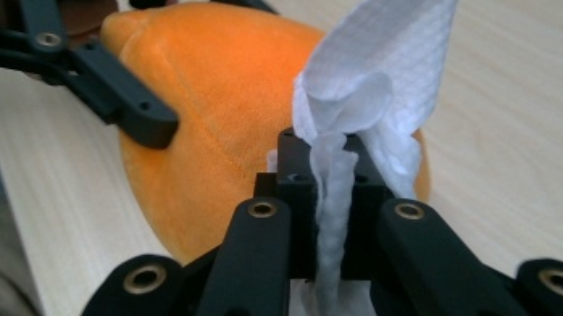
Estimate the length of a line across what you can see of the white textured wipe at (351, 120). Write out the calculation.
Actual span ≈ 3.4 cm
Opposite edges: (294, 108), (411, 134)
Apparent span = √((411 − 294)² + (134 − 108)²) = 120 px
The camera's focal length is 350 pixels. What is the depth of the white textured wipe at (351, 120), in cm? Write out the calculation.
Depth = focal length × actual span / apparent span = 350 × 3.4 / 120 = 9.9 cm
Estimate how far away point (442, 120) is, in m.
0.23
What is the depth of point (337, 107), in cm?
9.7
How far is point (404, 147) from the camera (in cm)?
9.8
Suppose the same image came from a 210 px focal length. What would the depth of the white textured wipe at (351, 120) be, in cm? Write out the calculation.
Depth = focal length × actual span / apparent span = 210 × 3.4 / 120 = 6.0 cm
